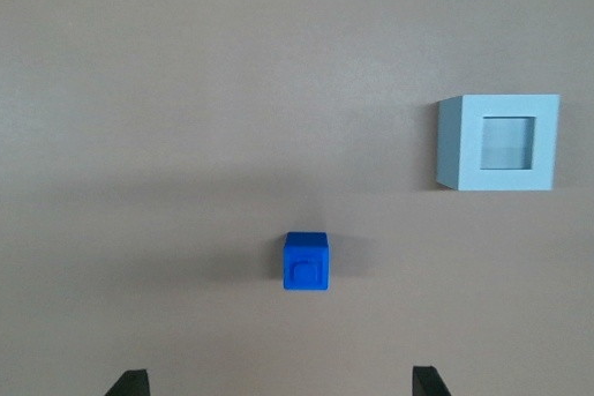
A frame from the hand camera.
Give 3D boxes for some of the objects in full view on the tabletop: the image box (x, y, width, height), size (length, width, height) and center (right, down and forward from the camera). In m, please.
- blue cube: [437, 95, 122, 95], [0.097, 0.087, 0.078], [0.197, -0.056, 0.449] m
- blue cube: [284, 232, 46, 59], [0.049, 0.042, 0.078], [0.011, 0.063, 0.474] m

